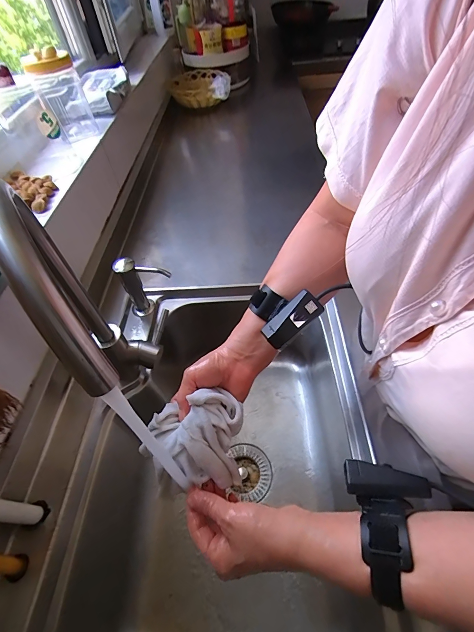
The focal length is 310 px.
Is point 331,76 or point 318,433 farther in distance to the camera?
point 331,76

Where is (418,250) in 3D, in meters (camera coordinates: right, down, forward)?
(0.131, -0.047, 0.224)

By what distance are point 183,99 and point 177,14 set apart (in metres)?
0.411

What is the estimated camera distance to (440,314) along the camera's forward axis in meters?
0.228

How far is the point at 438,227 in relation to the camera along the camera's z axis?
206 millimetres

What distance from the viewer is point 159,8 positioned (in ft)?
4.081

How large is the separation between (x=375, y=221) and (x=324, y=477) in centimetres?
50.5

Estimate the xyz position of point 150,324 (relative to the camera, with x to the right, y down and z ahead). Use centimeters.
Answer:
(-16.7, 1.6, 59.9)

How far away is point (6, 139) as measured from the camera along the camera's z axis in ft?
1.948

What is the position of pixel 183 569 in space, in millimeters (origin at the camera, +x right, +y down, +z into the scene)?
(-91, 429, 528)

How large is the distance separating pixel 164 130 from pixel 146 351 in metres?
0.918

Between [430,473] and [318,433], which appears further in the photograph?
[318,433]

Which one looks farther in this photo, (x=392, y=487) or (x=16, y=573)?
(x=16, y=573)

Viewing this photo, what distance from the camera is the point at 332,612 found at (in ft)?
1.520

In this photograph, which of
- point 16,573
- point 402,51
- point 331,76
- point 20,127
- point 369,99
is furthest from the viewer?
point 331,76

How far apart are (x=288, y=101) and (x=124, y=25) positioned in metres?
0.673

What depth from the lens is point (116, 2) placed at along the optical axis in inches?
42.56

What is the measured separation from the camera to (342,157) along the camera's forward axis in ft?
0.985

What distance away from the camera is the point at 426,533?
244mm

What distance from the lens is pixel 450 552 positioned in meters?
0.226

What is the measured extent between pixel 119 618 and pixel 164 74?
1521 mm

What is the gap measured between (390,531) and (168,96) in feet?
4.736

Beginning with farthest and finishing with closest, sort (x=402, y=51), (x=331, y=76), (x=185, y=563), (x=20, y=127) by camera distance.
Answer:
1. (x=331, y=76)
2. (x=20, y=127)
3. (x=185, y=563)
4. (x=402, y=51)
